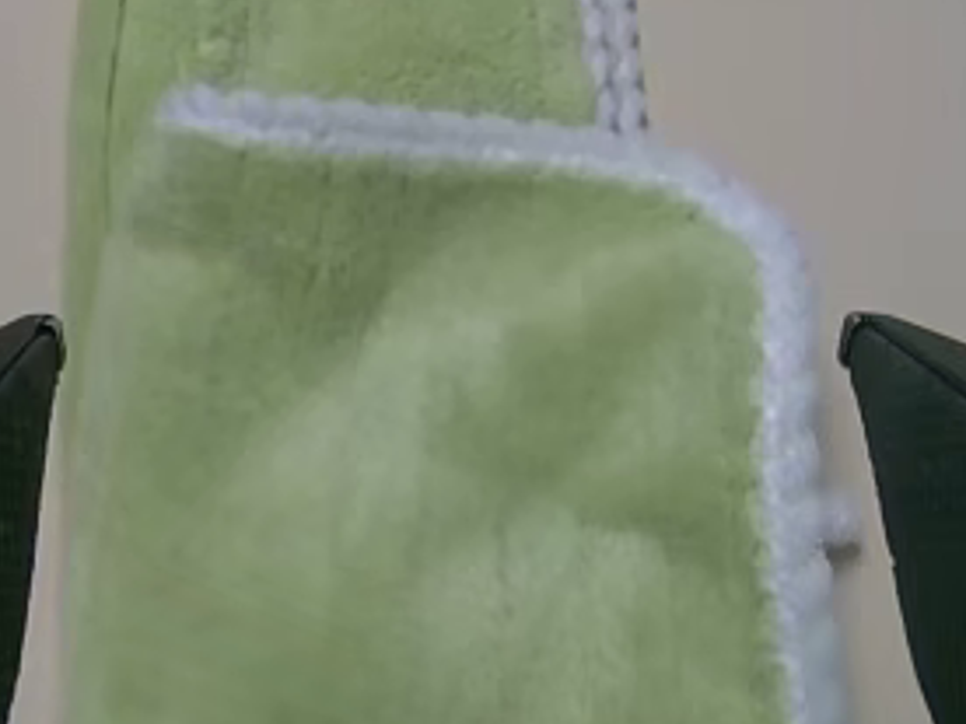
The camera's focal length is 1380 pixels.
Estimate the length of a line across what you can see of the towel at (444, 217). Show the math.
Physical span: about 13.5 cm
Edge pixels: (72, 224), (769, 212)
Span in pixels = sqrt((769 - 72)^2 + (224 - 212)^2) = 697 px
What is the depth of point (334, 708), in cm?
24.2
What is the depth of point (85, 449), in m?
0.263
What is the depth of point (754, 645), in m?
0.234
